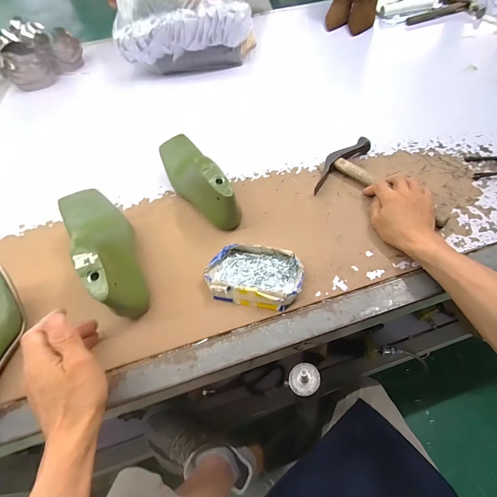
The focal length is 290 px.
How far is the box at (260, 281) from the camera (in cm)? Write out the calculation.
Opposite edges: (204, 269), (302, 286)
Physical size ≈ 13.7 cm
Size in pixels = √((302 − 204)² + (286 − 269)²) = 99 px
Distance = focal length × physical size / size in pixels = 290 × 13.7 / 99 = 40.1 cm
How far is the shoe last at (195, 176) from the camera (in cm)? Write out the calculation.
Opposite edges: (159, 146), (241, 220)
Physical size ≈ 18.4 cm
Size in pixels = √((241 − 159)² + (220 − 146)²) = 110 px
Distance = focal length × physical size / size in pixels = 290 × 18.4 / 110 = 48.5 cm
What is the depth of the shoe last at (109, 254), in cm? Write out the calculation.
Opposite edges: (89, 189), (121, 316)
Physical size ≈ 18.3 cm
Size in pixels = √((121 − 89)² + (316 − 189)²) = 131 px
Distance = focal length × physical size / size in pixels = 290 × 18.3 / 131 = 40.5 cm
